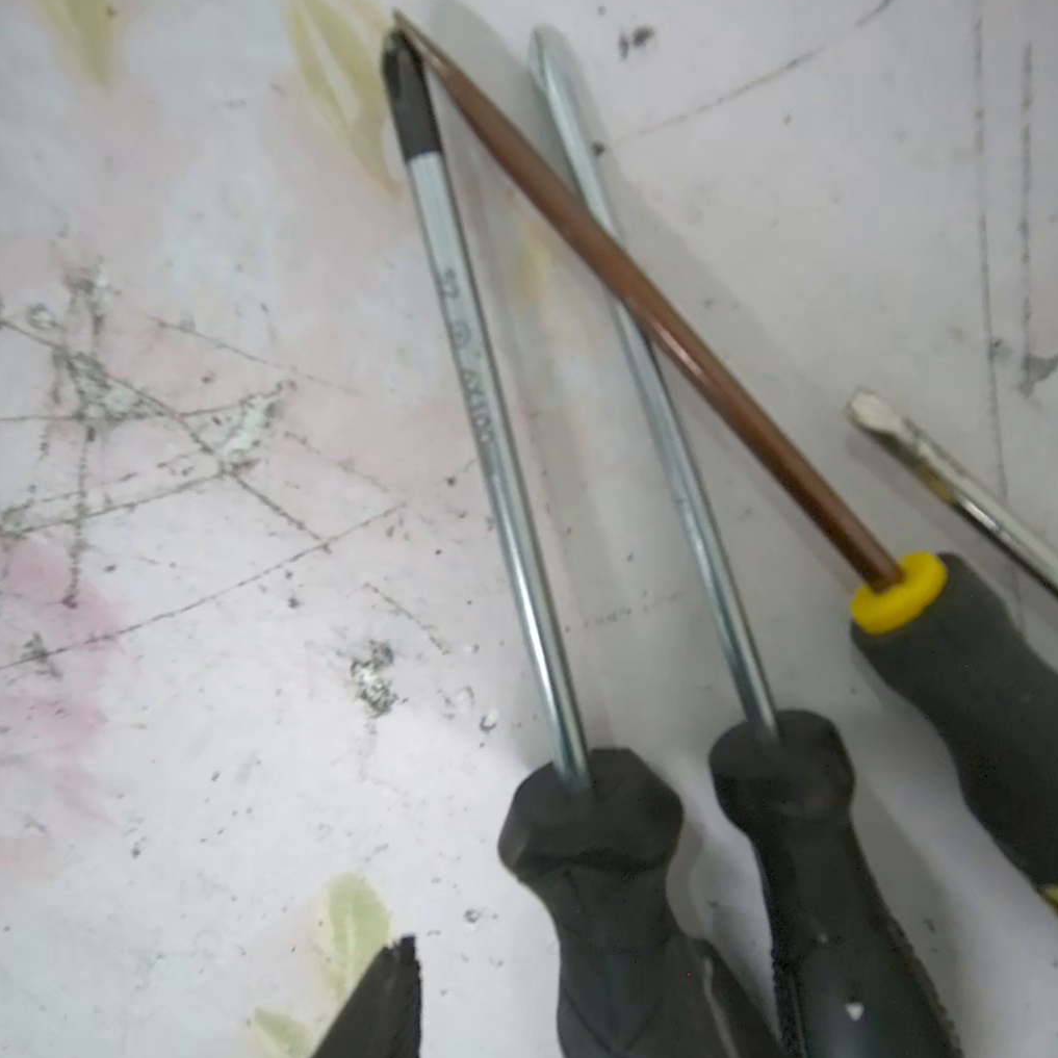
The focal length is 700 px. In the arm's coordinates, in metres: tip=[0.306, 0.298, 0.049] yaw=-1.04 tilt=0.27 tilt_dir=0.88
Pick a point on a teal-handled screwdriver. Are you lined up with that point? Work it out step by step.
Teal-handled screwdriver: at (589, 826)
Spot straight below the gripper: (549, 921)
Gap right in the image: about 0.006 m
Gap up in the image: about 0.016 m
Image right, in the arm's axes = (cos(yaw), sin(yaw)) = (cos(-1.04), sin(-1.04)) = (0.506, -0.862)
Image up, in the arm's axes = (-sin(yaw), cos(yaw)) = (0.862, 0.506)
Move = gap right * image right + gap up * image up = 0.006 * (0.506, -0.862) + 0.016 * (0.862, 0.506) = (0.017, 0.003) m
Goal = tip + move = (0.306, 0.298) + (0.017, 0.003) = (0.323, 0.301) m
Distance to move = sqrt(0.017^2 + 0.003^2) = 0.017 m
Lined up (within 0.02 m)? 0.017 < 0.02, so yes
